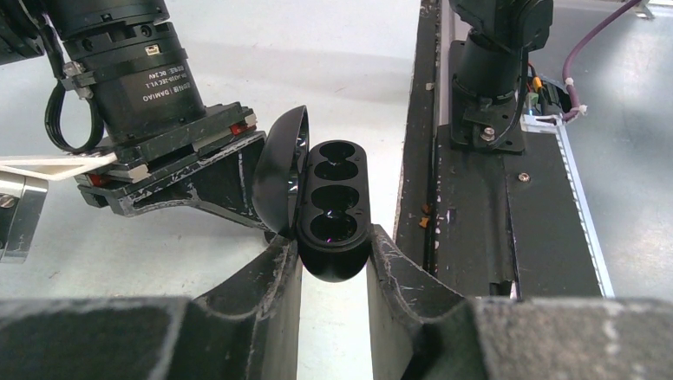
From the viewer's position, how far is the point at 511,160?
1.141 feet

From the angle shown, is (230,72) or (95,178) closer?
(95,178)

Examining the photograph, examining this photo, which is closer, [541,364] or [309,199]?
[541,364]

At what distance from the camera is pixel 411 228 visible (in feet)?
1.060

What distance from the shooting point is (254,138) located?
247 millimetres

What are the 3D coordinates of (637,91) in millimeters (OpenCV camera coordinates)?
(353, -116, 424)

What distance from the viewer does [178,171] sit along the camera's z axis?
211mm

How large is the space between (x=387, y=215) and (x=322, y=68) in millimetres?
231

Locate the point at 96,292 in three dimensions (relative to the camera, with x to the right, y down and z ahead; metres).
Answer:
(-0.172, 0.074, 0.270)

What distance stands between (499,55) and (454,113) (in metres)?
0.067

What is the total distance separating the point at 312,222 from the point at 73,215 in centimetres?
28.7

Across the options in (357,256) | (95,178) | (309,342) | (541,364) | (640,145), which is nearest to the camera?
(541,364)

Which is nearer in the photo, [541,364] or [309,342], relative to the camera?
[541,364]

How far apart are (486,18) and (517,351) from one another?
34.5 centimetres

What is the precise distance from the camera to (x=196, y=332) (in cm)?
4.3

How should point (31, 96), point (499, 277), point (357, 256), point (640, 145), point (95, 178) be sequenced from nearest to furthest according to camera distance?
1. point (357, 256)
2. point (95, 178)
3. point (499, 277)
4. point (640, 145)
5. point (31, 96)

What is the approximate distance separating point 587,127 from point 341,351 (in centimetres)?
34.1

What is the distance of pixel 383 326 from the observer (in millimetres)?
80

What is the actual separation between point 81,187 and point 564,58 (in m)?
0.532

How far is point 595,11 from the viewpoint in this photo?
21.80 inches

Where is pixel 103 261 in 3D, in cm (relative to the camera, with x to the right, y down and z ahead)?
(-17.7, 5.5, 28.6)

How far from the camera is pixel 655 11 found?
1.818 feet

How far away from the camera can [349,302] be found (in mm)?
265
